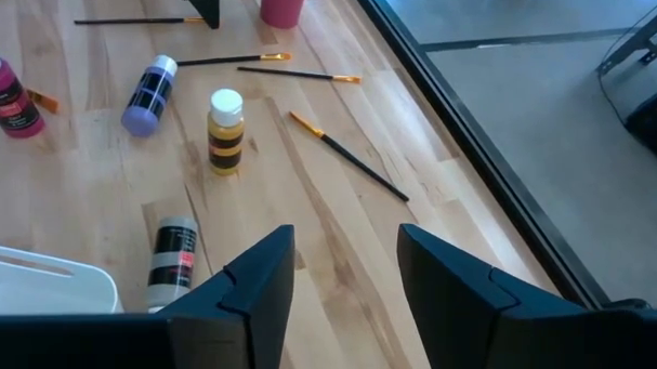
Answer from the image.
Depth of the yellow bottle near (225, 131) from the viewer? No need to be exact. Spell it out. thirty-two centimetres
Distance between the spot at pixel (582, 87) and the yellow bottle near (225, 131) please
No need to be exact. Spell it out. two hundred seventy-one centimetres
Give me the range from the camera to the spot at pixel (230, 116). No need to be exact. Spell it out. thirty centimetres
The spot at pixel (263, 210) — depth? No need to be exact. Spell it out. thirty-seven centimetres
